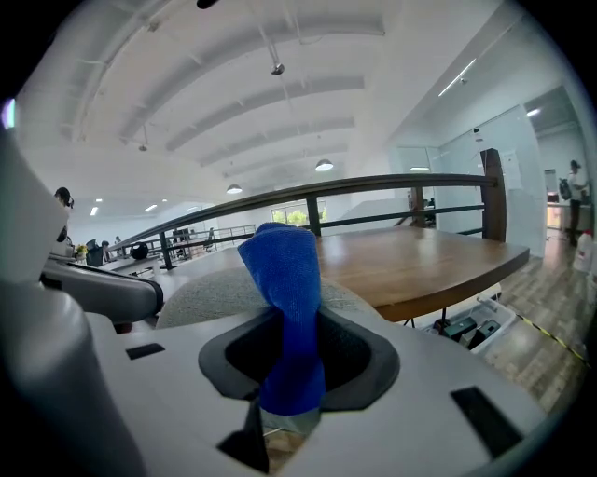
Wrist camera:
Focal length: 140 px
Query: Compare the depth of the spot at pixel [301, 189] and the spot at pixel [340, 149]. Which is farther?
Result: spot at pixel [340, 149]
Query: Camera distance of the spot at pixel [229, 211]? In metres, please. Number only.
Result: 0.85
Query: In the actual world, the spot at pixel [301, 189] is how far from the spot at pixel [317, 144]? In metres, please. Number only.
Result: 4.84
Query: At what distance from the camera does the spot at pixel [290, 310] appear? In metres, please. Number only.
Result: 0.08
